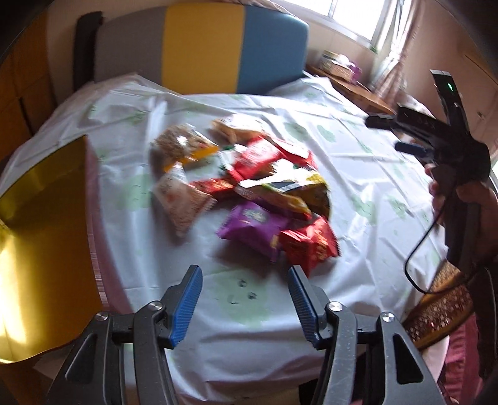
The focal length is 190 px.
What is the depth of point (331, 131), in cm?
39.9
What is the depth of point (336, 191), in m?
0.273
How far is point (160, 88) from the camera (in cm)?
61.0
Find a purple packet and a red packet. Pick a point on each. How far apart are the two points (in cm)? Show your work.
Purple packet: at (254, 227), depth ≈ 17.3 cm
Red packet: at (308, 246), depth ≈ 17.4 cm
Offset in the image plane ≈ 5.5 cm
Depth offset = 17.4 − 17.3 = 0.1 cm
Total distance = √(offset in the image plane² + depth offset²) = √(5.5² + 0.1²) = 5.5 cm
